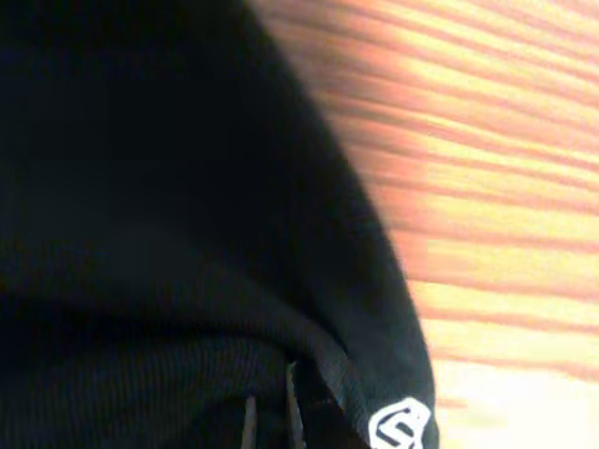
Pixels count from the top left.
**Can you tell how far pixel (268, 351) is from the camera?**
4.0 in.

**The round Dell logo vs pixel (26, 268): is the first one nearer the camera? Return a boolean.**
Not in the image.

